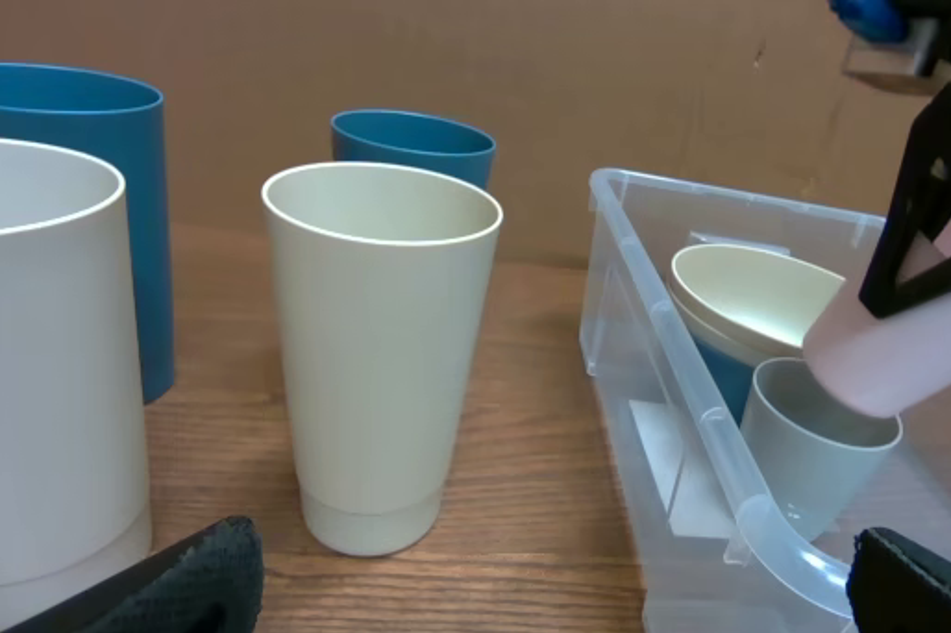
> How broad is the cream tumbler near [370, 378] in inches?
about 2.9 inches
